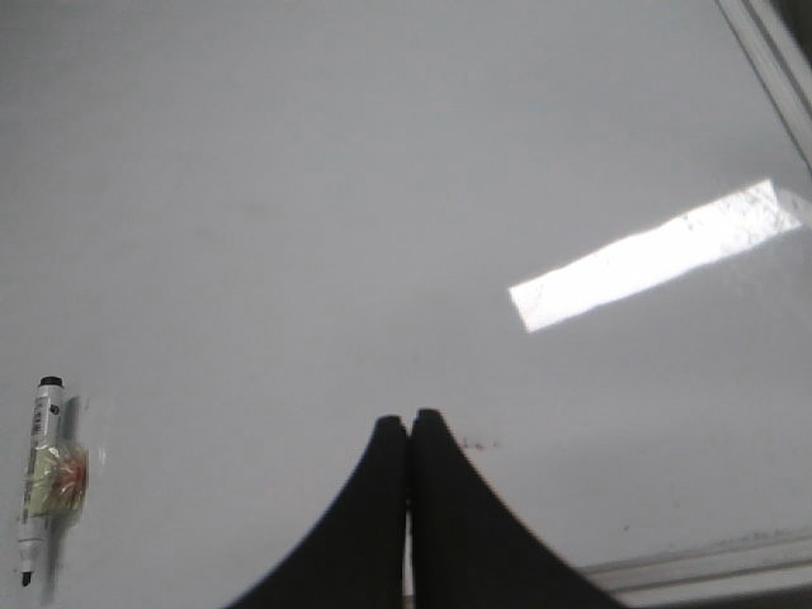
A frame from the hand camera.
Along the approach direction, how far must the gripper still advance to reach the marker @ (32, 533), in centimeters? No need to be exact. approximately 22 cm
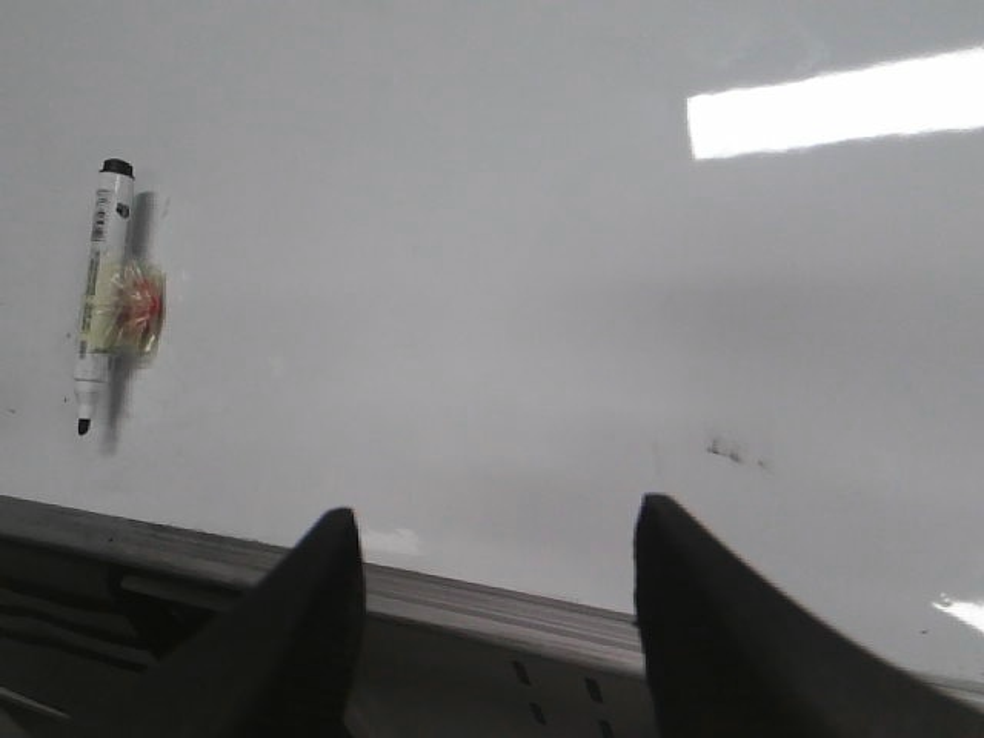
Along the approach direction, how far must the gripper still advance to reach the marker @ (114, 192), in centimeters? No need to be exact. approximately 28 cm
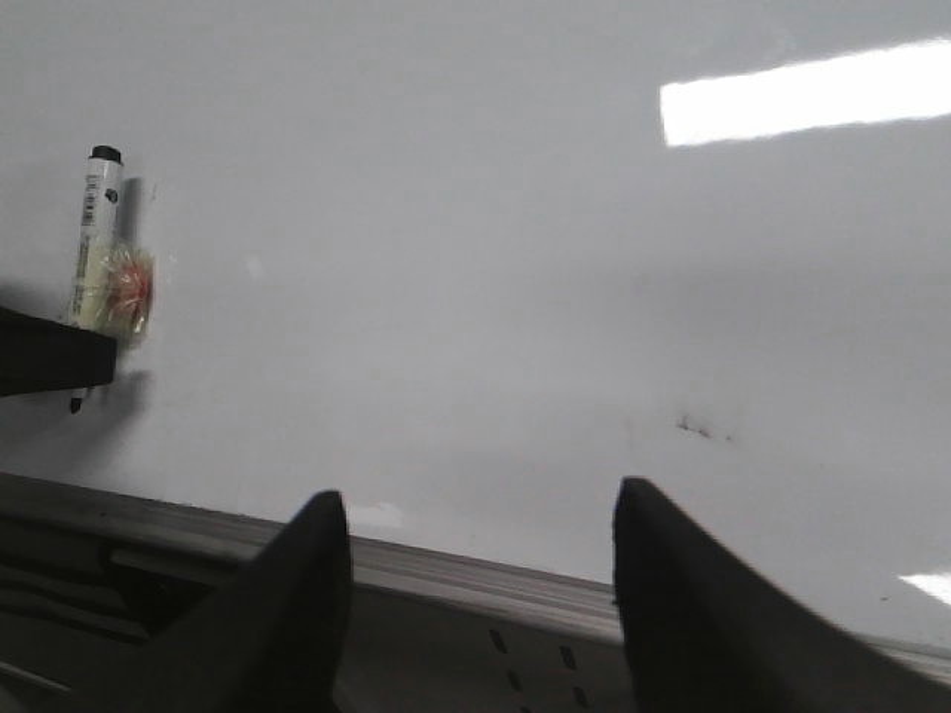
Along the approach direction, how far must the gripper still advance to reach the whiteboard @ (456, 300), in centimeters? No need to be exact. approximately 19 cm
